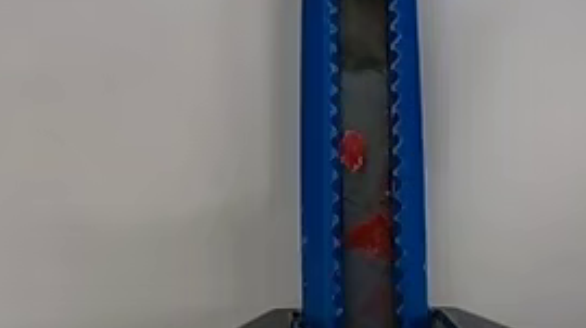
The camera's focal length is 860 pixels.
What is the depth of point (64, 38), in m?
0.12
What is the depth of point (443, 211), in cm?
11.0
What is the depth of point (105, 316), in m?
0.11
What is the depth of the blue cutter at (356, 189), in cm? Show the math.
True size ≈ 1.5 cm
Edges: (302, 190), (424, 188)
Apparent size = sqrt((424 - 302)^2 + (190 - 188)^2) = 122 px
Depth = focal length * true size / apparent size = 860 * 1.5 / 122 = 10.6 cm
